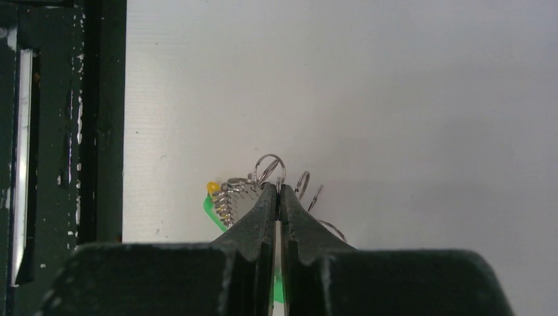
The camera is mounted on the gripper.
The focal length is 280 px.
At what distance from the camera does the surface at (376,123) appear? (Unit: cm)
~31.1 centimeters
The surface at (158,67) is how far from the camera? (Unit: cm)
~29.4 centimeters
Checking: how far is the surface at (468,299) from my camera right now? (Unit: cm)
~3.0 centimeters
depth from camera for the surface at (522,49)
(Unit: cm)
~33.1 centimeters
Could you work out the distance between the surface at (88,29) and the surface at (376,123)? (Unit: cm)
~32.0 centimeters
